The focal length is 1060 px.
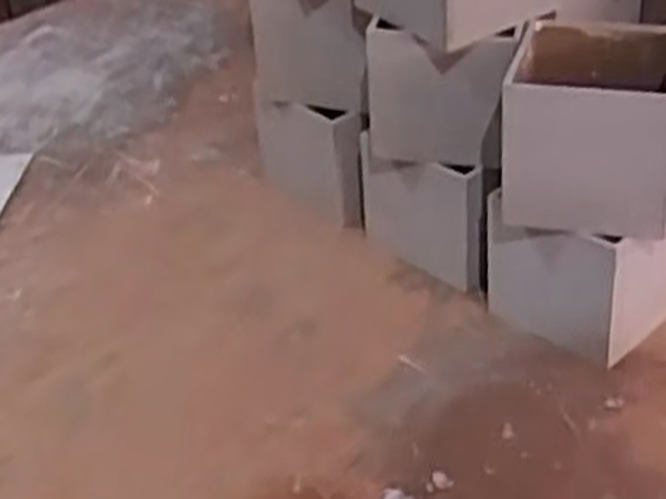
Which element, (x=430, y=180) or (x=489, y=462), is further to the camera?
(x=430, y=180)

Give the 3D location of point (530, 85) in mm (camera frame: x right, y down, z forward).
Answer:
(123, -102, 659)

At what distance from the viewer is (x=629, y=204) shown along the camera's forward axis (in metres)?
0.696

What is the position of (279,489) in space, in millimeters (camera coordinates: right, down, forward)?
(-34, 154, 687)

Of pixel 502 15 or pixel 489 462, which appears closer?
pixel 489 462

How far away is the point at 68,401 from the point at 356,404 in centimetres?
21.0

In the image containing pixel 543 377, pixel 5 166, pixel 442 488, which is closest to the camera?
pixel 442 488

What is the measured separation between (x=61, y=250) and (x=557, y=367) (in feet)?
1.447

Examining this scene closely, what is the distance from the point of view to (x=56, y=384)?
79.1cm

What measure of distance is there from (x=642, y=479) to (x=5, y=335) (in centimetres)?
48.8

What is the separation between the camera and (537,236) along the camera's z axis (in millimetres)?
744

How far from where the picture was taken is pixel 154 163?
1044mm

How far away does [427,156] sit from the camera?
31.94 inches

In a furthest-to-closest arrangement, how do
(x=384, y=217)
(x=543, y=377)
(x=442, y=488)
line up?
(x=384, y=217) > (x=543, y=377) > (x=442, y=488)

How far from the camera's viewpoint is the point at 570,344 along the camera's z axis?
77.6cm

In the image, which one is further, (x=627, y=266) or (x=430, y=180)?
(x=430, y=180)

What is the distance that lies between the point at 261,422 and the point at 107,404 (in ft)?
0.379

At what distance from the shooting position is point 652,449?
69.2 centimetres

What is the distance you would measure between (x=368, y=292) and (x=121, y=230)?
0.242 metres

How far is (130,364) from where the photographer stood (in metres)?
0.799

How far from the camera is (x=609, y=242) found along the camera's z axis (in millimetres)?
707

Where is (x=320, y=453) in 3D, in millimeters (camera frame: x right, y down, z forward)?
(-8, 136, 714)

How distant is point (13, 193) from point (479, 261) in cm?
46.5
